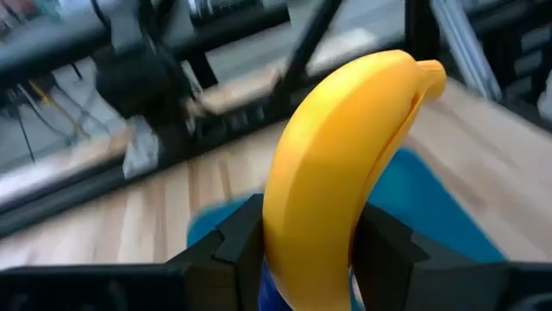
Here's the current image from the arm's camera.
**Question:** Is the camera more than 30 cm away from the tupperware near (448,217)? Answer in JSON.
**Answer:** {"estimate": false}

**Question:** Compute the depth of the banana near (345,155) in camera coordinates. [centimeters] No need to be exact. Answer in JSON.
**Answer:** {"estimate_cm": 7}

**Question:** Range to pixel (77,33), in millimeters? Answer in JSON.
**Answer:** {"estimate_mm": 583}

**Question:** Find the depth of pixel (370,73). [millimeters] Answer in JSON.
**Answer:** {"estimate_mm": 77}

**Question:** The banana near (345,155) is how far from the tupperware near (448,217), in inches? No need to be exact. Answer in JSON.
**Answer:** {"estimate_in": 6}

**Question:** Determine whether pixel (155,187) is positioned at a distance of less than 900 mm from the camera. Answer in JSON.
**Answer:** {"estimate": true}

